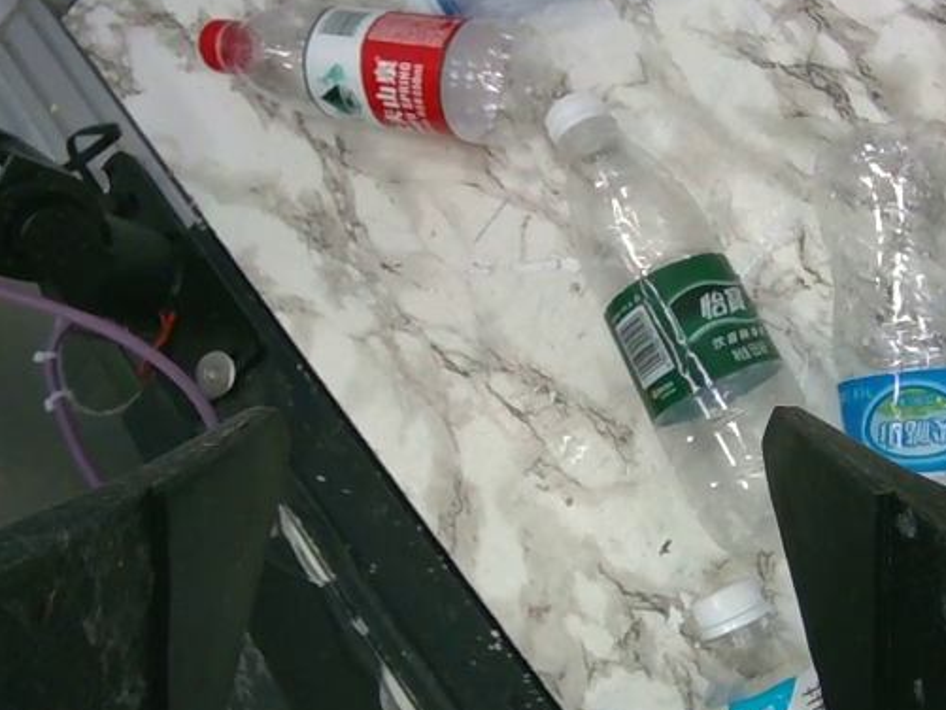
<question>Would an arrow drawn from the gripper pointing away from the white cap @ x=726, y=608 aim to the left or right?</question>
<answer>left</answer>
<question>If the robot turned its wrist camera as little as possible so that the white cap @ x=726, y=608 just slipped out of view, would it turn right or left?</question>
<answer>left</answer>
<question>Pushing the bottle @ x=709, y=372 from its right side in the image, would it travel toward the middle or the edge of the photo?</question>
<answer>the middle</answer>
